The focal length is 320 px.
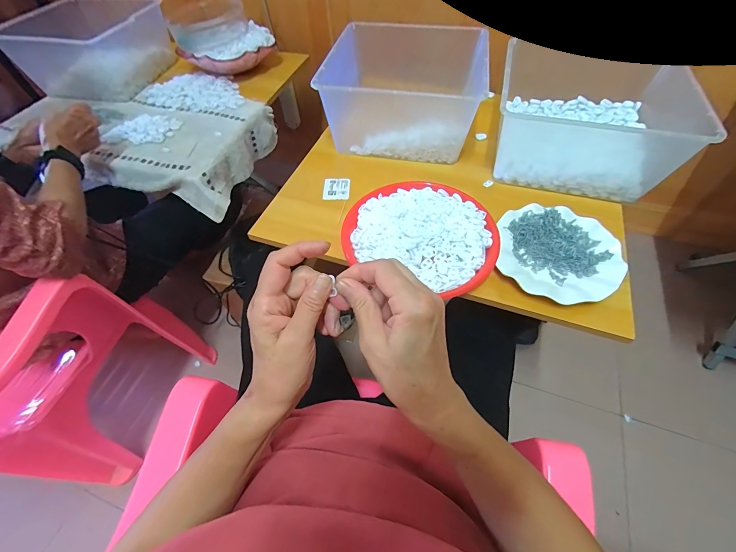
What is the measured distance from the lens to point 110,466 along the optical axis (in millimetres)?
695

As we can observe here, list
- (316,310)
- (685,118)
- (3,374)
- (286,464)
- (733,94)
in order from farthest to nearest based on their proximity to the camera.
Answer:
1. (733,94)
2. (685,118)
3. (3,374)
4. (286,464)
5. (316,310)

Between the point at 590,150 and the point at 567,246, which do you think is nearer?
the point at 567,246

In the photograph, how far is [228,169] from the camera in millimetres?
695

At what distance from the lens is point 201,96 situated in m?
0.785

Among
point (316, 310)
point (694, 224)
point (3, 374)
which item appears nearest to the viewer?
point (316, 310)

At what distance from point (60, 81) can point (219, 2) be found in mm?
428

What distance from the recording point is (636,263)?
1.053 metres

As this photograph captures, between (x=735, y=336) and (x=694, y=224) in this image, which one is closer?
(x=735, y=336)

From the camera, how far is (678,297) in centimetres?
99.5

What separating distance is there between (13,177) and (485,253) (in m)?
0.903

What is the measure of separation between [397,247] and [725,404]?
3.105 feet

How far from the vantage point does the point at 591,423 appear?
775mm

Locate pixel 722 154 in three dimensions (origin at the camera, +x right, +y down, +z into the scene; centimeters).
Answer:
(98.6, -33.8, 90.3)

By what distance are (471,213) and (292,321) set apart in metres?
0.362

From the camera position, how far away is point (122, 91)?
2.588 ft

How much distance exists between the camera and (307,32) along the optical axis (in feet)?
3.190

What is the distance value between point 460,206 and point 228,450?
44.1 cm

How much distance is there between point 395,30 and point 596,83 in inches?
18.88

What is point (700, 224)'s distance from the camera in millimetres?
969

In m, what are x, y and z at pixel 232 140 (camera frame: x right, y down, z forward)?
(-0.292, -0.292, 0.701)

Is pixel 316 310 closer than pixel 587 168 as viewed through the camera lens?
Yes

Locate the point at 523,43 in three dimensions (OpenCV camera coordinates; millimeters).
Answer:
(374, -558, 779)
